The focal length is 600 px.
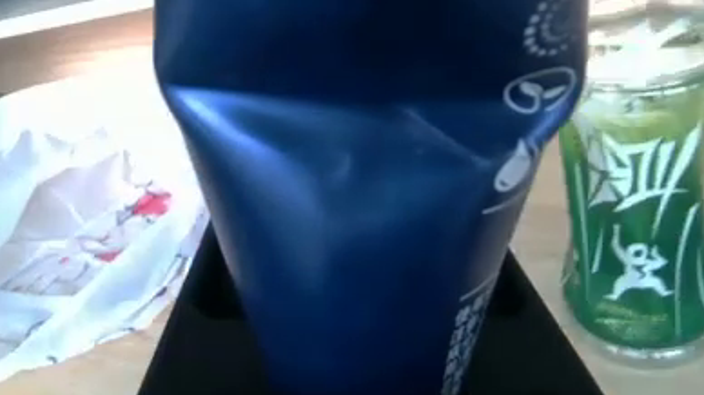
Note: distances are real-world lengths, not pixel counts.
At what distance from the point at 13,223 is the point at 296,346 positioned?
60.5cm

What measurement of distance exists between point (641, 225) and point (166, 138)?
40.5 cm

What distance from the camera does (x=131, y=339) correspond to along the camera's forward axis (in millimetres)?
403

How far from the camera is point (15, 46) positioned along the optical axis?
31.56 inches

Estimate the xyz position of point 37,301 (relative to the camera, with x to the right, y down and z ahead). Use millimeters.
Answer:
(-256, 85, 468)

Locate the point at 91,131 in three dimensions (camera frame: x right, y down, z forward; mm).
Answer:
(-261, -66, 573)

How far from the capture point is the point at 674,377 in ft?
0.99

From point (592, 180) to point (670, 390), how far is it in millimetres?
115

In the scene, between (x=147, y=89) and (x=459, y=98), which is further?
(x=147, y=89)

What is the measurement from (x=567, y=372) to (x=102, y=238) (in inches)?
20.43

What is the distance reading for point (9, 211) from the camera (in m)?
0.57

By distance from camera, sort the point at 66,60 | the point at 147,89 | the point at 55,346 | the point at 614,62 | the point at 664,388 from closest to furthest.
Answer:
the point at 614,62 → the point at 664,388 → the point at 55,346 → the point at 147,89 → the point at 66,60

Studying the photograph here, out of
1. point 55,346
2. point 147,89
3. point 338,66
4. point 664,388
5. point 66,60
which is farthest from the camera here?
point 66,60

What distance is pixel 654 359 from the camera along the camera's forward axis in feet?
1.00

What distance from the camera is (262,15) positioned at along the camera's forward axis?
0.05m

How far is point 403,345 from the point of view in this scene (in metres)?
0.06

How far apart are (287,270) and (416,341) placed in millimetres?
15

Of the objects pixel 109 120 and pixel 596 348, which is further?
pixel 109 120

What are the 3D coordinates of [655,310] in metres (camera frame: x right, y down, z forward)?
(0.137, 0.051, 0.288)

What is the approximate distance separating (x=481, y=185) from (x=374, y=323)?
0.02 metres

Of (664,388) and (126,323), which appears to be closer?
(664,388)

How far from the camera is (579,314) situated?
323mm

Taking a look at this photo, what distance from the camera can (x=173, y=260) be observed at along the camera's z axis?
0.42 meters
